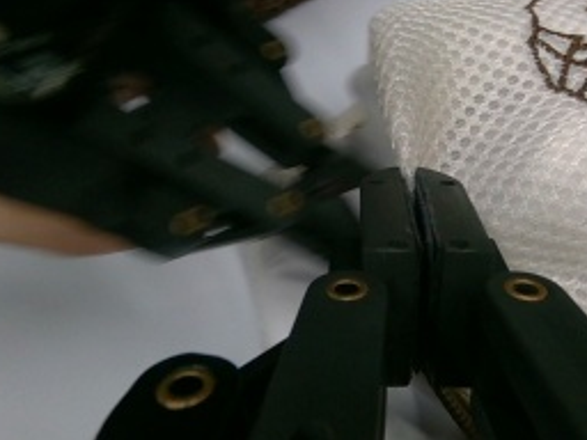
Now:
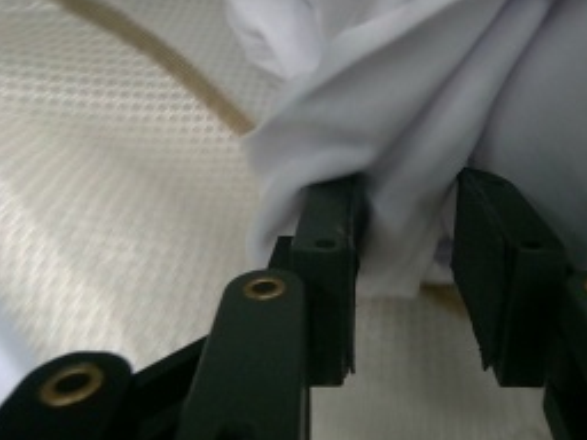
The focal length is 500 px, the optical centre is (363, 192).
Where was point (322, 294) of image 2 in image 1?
on the gripper
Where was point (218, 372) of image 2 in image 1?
on the gripper
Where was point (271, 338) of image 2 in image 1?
on the gripper
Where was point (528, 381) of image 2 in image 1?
on the gripper
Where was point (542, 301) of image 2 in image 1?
on the gripper
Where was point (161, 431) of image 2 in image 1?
on the gripper
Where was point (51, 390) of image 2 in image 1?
on the gripper
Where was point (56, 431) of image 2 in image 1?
on the gripper
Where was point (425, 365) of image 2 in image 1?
out of view
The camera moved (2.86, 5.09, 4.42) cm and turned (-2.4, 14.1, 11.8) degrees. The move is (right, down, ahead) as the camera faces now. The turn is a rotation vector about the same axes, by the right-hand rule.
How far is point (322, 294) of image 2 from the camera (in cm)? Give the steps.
Same point in image 1: it moves with the camera, so can't triangulate
Estimated depth: about 7.4 cm
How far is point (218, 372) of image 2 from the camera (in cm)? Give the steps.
Same point in image 1: it moves with the camera, so can't triangulate
Estimated depth: about 5.3 cm
